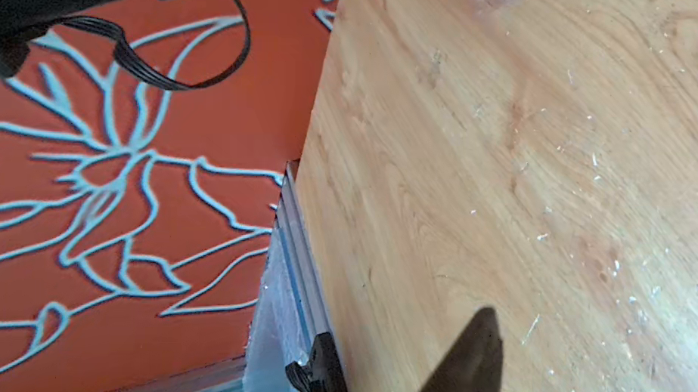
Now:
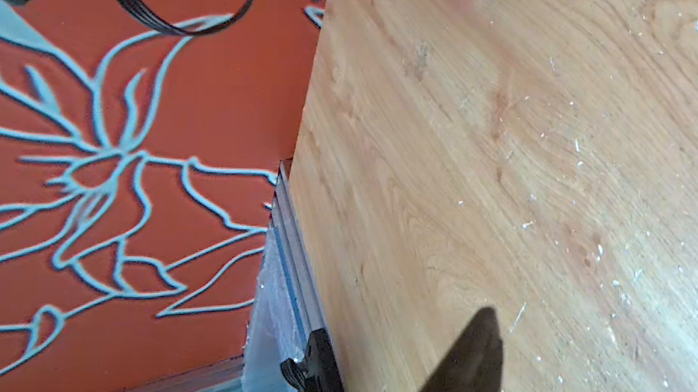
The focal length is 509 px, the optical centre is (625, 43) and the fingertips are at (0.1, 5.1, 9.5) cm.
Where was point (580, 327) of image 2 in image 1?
[595, 342]
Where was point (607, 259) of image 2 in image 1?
[624, 274]
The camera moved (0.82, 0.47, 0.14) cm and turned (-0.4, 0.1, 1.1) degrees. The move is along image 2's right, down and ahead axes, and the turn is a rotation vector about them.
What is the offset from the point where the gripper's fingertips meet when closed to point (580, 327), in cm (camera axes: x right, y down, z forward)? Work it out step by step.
In image 1: (595, 342)
Lens distortion: small
With the camera's turn undone = (595, 342) rotated by (0.4, -0.1, -1.1) degrees = (600, 338)
Shift in x = 600 − 580 = 20 px
Pixels from centre = 600 − 625 = -25 px
Depth = (focal length × move right − pixels from centre × move ahead) ÷ shift = (509 × 0.82 − (-25) × 0.14) ÷ 20 = (417.38 − (-3.5)) ÷ 20 = 420.88 ÷ 20 = 21.0 cm
Right of the camera ≈ -1.8 cm
Down from the camera ≈ 11.0 cm
Offset = (right, down, depth) − fingertips = (-1.8, 11.0, 21.0) − (0.1, 5.1, 9.5) = (-1.9, 5.9, 11.5) cm
If I closed now, would that point be between the fingertips? no
